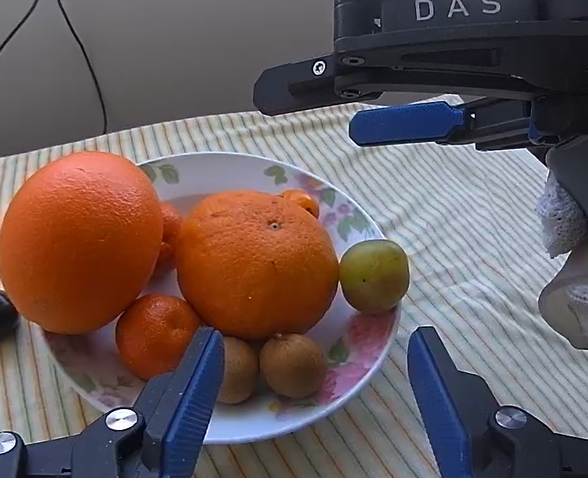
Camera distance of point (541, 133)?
Around 10.8 cm.
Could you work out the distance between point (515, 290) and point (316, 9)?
Around 44.5 cm.
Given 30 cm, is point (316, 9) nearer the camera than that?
Nope.
